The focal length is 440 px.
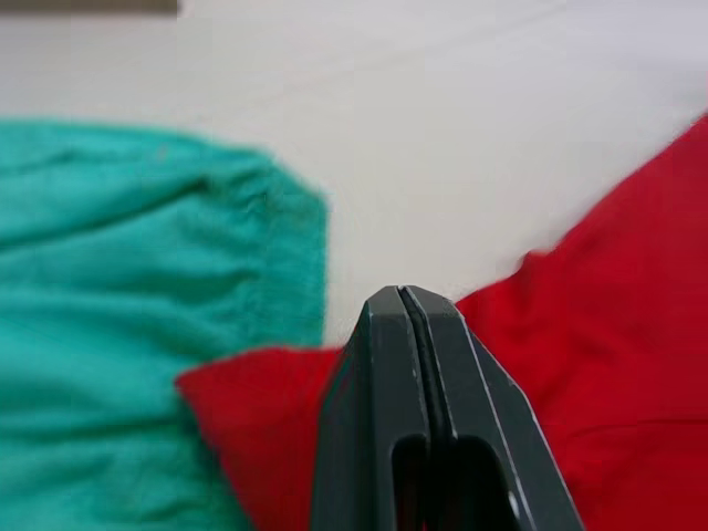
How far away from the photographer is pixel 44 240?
16.8 cm

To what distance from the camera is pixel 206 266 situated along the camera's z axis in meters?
0.161

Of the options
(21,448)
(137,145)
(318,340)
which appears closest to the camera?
(21,448)

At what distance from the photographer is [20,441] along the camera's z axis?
0.112 metres

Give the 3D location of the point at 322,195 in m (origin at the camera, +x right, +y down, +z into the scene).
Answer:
(-0.016, -0.034, 0.216)

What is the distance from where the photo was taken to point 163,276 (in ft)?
0.513

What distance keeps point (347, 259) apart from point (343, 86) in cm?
16.6

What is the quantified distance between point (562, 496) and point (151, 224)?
165 mm

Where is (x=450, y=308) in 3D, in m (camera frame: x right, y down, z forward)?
(0.017, 0.008, 0.078)

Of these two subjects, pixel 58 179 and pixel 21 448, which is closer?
pixel 21 448

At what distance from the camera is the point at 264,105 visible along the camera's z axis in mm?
275

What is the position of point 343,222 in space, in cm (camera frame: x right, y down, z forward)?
(-0.5, -1.9, 20.4)

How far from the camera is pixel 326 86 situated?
0.299m

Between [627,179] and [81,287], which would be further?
[627,179]

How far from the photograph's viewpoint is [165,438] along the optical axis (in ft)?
0.382

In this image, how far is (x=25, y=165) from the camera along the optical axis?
198mm

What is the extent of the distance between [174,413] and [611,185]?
9.51 inches

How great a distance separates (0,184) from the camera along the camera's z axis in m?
0.188

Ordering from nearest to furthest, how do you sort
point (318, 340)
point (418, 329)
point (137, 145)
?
point (418, 329), point (318, 340), point (137, 145)

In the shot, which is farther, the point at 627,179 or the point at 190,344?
the point at 627,179

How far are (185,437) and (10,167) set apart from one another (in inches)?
6.52

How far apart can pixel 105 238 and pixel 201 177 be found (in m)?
0.048

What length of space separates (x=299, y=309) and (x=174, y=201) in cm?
7.6
